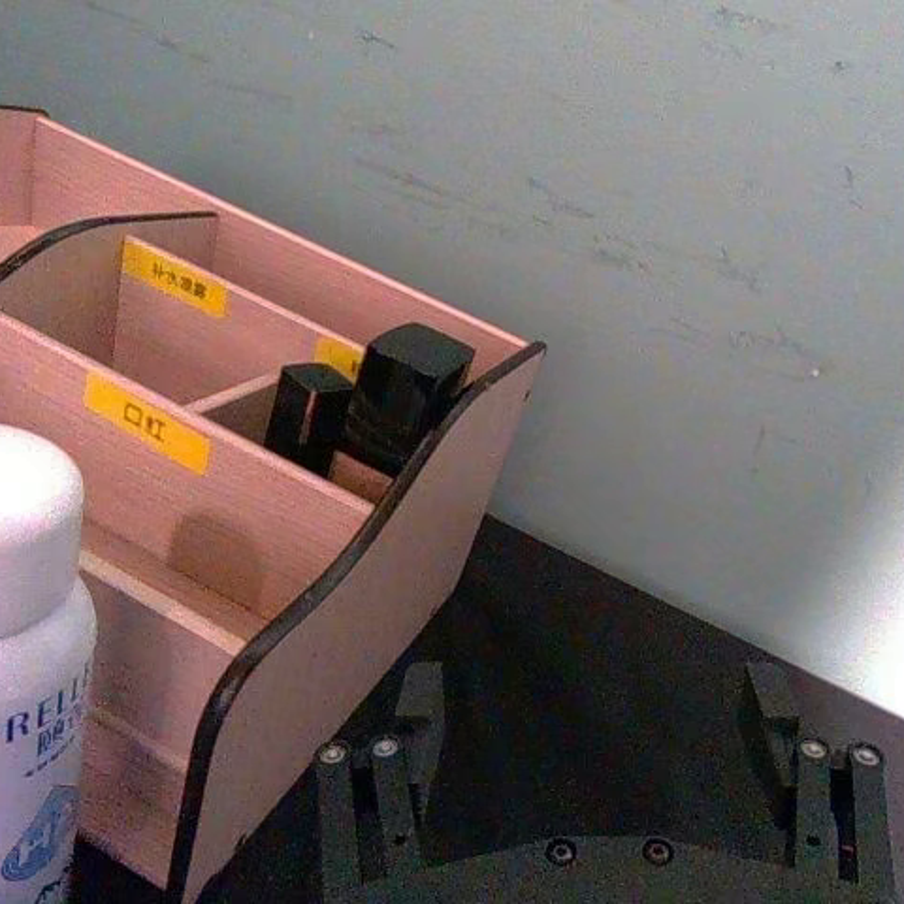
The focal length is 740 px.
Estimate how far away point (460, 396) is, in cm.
25.3
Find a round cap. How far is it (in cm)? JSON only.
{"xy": [21, 484], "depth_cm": 12.7}
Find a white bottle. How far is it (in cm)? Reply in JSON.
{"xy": [25, 601], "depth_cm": 12.9}
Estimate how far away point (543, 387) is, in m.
0.431
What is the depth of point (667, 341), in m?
0.400
